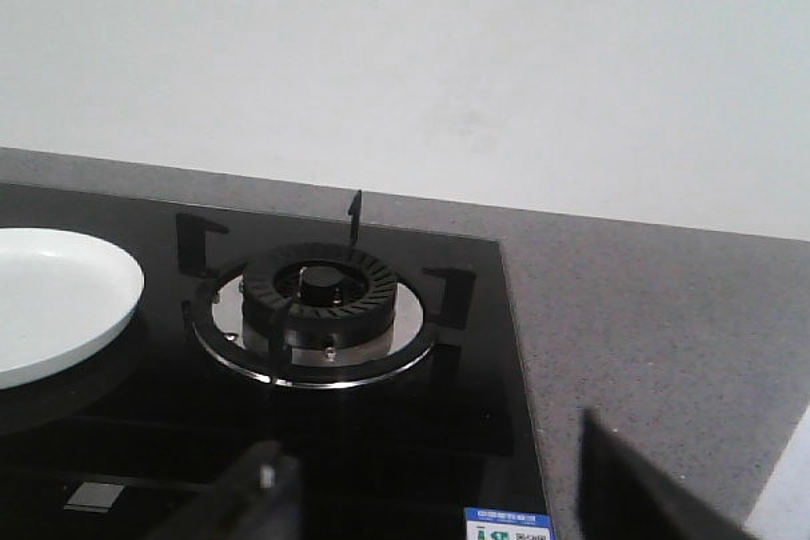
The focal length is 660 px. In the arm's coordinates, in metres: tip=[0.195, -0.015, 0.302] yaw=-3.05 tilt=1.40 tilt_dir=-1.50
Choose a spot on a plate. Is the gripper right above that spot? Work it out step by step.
Plate: pixel (54, 304)
Spot straight below the gripper: below the image
Offset right in the image ≈ -0.240 m
Offset up in the image ≈ 0.301 m
Image right, in the arm's axes = (cos(yaw), sin(yaw)) = (cos(-3.05), sin(-3.05)) = (-0.996, -0.091)
Image up, in the arm's axes = (-sin(yaw), cos(yaw)) = (0.091, -0.996)
Move = offset right × image right + offset up × image up = -0.240 × (-0.996, -0.091) + 0.301 × (0.091, -0.996) = (0.266, -0.278) m
New position = tip + move = (0.195, -0.015) + (0.266, -0.278) = (0.461, -0.293) m
Length of the move = √(0.266² + (-0.278)²) = 0.385 m
Lined up (within 0.02 m)? 0.385 ≥ 0.02, so no
